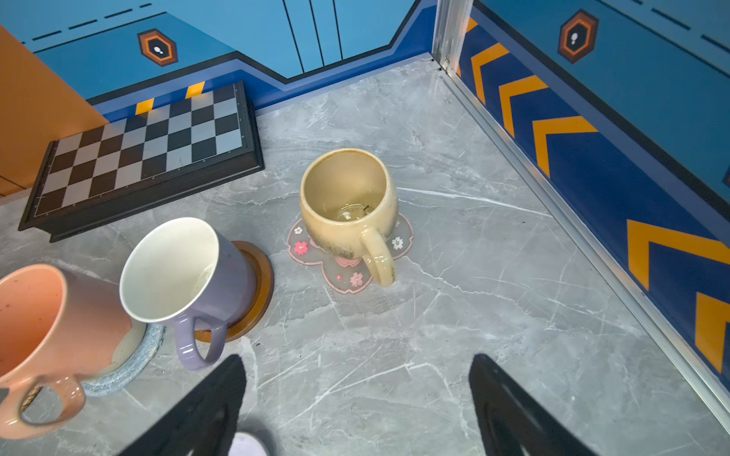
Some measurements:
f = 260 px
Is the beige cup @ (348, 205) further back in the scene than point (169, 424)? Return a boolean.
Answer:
true
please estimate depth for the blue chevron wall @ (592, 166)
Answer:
31.1cm
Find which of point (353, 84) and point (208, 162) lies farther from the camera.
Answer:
point (353, 84)
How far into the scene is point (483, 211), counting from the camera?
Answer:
31.5cm
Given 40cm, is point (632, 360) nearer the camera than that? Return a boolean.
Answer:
true
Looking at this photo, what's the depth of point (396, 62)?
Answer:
49.7cm
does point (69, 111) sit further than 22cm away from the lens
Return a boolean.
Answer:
true
